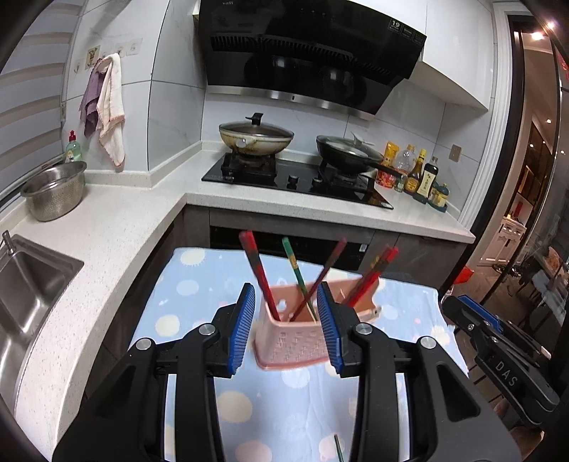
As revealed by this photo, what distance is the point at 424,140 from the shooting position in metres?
1.122

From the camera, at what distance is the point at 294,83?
2.886 ft

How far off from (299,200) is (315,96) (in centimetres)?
62.0

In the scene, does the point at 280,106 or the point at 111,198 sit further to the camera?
the point at 280,106

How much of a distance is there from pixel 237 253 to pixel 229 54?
2.887 ft

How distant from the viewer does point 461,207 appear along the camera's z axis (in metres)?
0.914

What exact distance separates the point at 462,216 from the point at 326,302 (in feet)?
4.056

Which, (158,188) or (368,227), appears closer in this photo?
(158,188)

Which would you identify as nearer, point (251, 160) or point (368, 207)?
point (368, 207)

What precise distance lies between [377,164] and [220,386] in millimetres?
836

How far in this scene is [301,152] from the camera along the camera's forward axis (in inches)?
45.64

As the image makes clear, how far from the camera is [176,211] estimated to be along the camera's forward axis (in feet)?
1.883

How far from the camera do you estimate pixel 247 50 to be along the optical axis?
70.8 cm

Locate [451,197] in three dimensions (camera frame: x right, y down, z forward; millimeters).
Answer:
(977, -194, 1001)

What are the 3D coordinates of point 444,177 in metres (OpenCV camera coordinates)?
(0.991, -0.331, 1.064)

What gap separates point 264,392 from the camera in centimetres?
26.4

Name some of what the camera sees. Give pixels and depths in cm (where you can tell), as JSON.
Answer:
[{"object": "black pan", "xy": [349, 154], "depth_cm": 81.0}, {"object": "lidded wok", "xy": [256, 135], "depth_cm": 75.1}, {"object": "pink utensil holder", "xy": [302, 334], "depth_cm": 24.7}, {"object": "gas hob", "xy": [294, 177], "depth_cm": 80.3}, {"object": "cloth-covered tabletop", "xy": [199, 295], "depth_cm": 39.4}, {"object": "steel colander", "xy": [53, 193]}]

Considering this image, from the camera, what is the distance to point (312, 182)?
0.820 m
